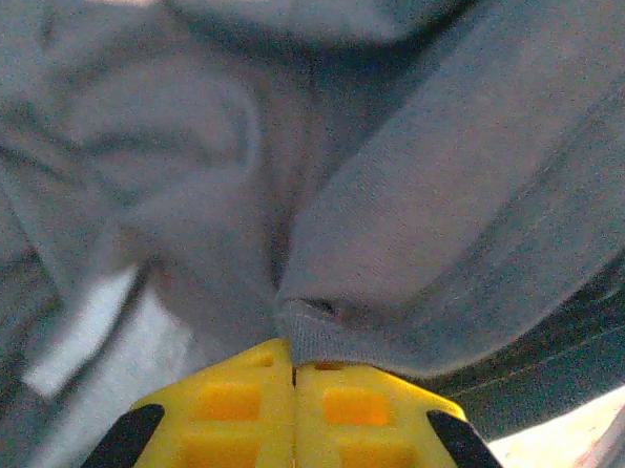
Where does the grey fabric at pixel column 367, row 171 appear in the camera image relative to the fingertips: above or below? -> The grey fabric at pixel column 367, row 171 appears above the fingertips in the camera image.
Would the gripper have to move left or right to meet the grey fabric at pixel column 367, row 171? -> Should be right.
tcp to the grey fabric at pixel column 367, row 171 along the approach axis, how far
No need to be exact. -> 2 cm along the approach axis.
